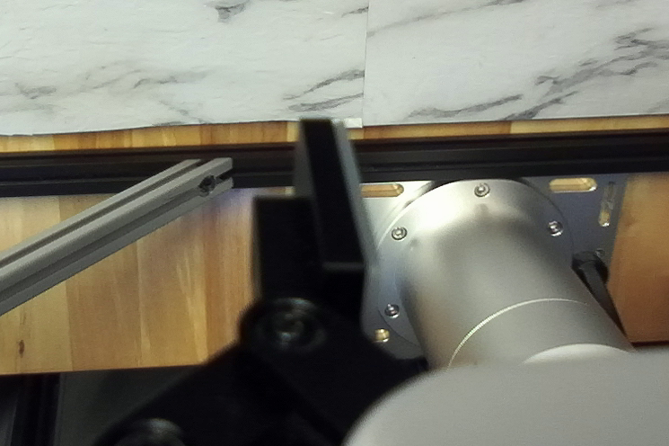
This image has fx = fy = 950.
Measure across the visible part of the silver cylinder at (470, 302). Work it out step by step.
True size ≈ 9.1 cm
Edge pixels: (416, 332), (563, 251)
Size in pixels = √((563 - 416)² + (332 - 251)²) = 168 px
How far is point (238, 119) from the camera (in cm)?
54.5
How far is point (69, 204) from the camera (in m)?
0.556
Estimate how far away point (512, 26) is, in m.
0.533
